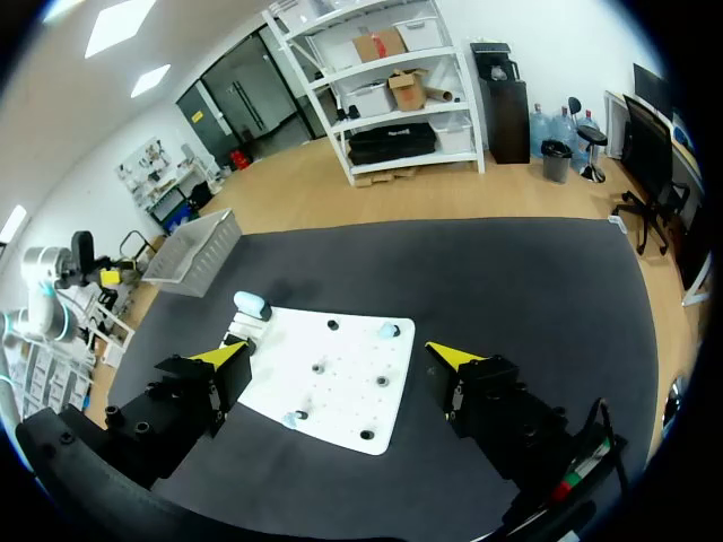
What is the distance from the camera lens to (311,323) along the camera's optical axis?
0.321 metres

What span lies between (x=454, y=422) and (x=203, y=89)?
200.75 inches

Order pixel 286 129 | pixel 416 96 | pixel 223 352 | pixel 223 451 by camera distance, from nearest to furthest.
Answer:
pixel 223 352
pixel 223 451
pixel 416 96
pixel 286 129

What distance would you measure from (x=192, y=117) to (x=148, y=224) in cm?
231.9

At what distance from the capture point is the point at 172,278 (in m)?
0.629

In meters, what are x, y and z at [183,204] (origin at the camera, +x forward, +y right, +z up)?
(3.093, -2.598, 0.942)

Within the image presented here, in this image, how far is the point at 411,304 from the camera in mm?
289

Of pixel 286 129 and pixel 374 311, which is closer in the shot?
pixel 374 311

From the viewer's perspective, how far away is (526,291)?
0.231m

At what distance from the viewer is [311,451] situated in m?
0.205

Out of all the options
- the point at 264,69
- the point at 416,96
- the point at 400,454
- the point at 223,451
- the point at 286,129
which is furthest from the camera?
the point at 286,129

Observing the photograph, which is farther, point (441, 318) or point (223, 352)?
point (441, 318)

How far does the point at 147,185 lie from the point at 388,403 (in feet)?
14.997

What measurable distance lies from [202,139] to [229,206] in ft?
7.468

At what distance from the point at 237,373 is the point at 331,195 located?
211.2cm

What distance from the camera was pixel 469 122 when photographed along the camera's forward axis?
4.643 ft

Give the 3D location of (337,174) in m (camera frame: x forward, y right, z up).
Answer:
(2.354, -0.097, 0.925)

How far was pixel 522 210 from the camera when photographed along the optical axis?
47.37 inches

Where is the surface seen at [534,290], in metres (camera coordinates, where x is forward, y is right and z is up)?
(0.226, 0.232, -0.033)

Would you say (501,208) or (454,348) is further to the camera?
(501,208)

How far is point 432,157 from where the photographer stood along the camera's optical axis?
166.1 cm

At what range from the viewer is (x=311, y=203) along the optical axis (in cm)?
212.8

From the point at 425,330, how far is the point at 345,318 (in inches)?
4.10
